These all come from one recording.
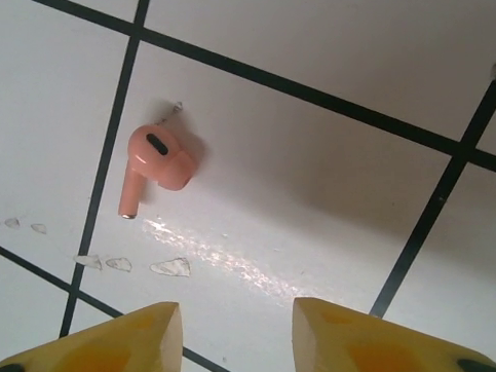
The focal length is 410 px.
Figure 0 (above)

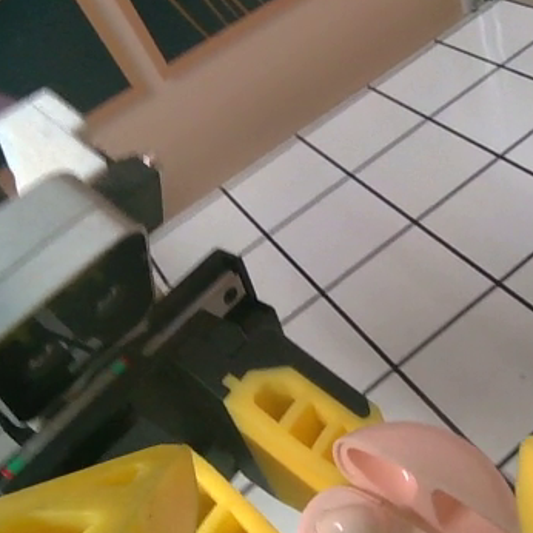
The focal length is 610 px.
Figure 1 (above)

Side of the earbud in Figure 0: left.
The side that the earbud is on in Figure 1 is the right.
